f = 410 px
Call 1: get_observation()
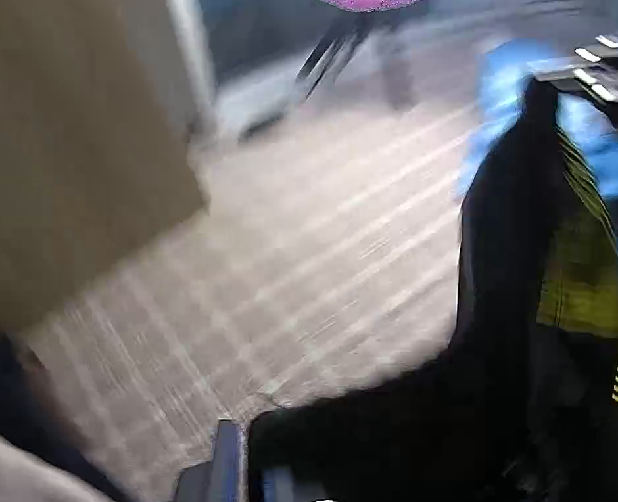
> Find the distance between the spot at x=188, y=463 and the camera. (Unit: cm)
28.8
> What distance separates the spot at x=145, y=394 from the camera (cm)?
32.2
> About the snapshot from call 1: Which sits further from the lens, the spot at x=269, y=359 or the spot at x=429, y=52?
spot at x=429, y=52
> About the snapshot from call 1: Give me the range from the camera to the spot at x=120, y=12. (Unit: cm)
26.3
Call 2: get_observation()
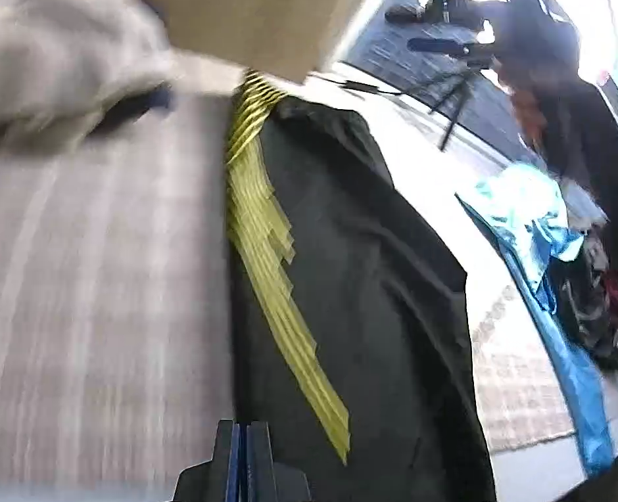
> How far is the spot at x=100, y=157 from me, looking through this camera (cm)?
30.1
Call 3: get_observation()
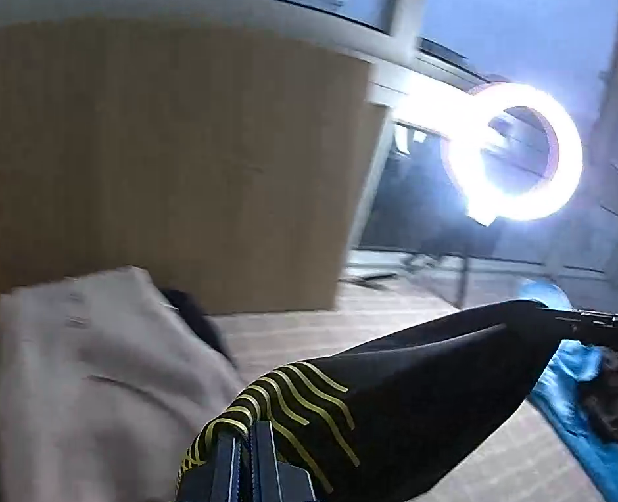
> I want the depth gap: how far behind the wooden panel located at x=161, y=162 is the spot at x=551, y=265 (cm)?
72.7
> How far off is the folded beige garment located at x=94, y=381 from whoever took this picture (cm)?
29.9
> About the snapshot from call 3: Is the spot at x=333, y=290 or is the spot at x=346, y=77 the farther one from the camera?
spot at x=333, y=290
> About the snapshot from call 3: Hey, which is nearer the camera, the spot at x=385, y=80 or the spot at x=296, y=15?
spot at x=296, y=15
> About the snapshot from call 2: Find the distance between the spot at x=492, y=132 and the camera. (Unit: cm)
99.4
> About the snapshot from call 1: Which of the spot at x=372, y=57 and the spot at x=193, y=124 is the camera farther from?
spot at x=372, y=57
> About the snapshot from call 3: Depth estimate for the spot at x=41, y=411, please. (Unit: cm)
25.6
